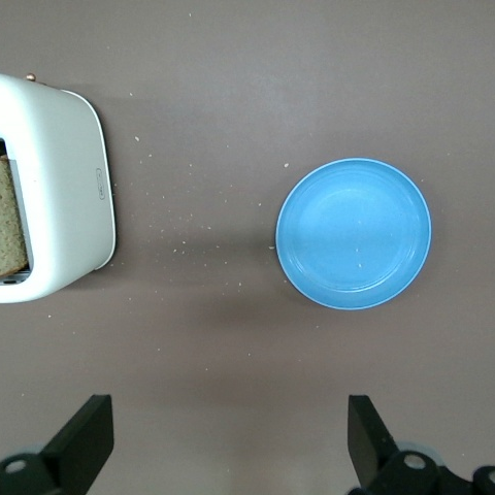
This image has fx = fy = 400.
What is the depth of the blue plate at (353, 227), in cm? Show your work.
True size ≈ 19.7 cm
Edges: (276, 233), (430, 233)
Size in pixels = 430 - 276 = 154 px
Depth = focal length · true size / size in pixels = 400 · 19.7 / 154 = 51.2 cm
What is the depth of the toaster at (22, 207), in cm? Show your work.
True size ≈ 21.2 cm
Edges: (3, 75), (35, 298)
Size in pixels = √((35 - 3)² + (298 - 75)²) = 225 px
Depth = focal length · true size / size in pixels = 400 · 21.2 / 225 = 37.7 cm
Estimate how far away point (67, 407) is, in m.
0.61
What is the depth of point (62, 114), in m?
0.41
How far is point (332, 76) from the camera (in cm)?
49.1
